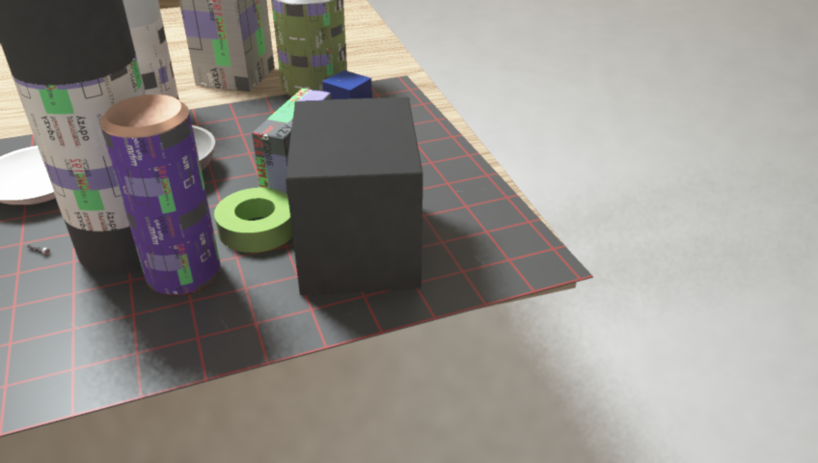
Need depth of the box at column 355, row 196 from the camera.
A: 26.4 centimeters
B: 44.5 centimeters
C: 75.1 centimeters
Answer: B: 44.5 centimeters
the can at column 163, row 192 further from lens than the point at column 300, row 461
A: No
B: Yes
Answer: A: No
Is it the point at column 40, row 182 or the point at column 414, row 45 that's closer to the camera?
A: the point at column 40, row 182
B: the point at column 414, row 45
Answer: A: the point at column 40, row 182
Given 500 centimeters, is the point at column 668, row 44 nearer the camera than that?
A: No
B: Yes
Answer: B: Yes
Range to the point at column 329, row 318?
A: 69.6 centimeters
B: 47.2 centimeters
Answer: B: 47.2 centimeters
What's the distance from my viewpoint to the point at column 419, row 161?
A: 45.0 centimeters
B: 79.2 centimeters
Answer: A: 45.0 centimeters
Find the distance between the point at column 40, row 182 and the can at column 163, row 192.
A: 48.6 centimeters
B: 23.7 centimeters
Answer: B: 23.7 centimeters
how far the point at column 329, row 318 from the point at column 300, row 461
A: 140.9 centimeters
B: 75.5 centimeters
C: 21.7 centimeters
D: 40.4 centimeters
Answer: B: 75.5 centimeters
